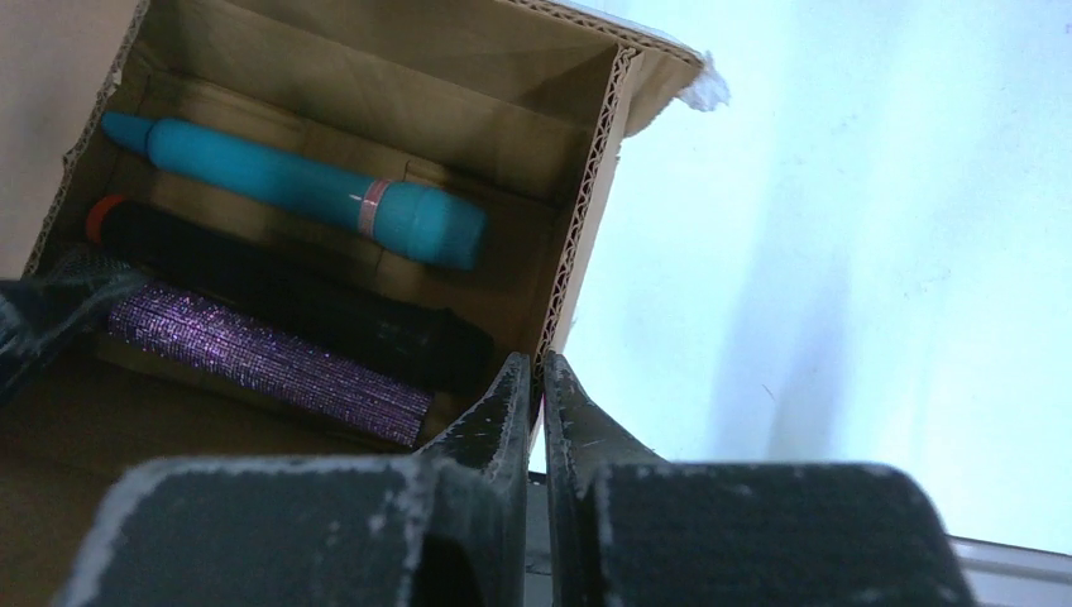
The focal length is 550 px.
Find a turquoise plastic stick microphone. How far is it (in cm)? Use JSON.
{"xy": [419, 220], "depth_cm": 28.9}
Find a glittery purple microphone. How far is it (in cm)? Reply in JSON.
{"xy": [166, 321], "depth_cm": 28.4}
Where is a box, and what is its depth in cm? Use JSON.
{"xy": [478, 98], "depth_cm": 23.4}
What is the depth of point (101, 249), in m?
0.295
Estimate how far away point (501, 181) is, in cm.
31.6
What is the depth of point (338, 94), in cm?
27.7
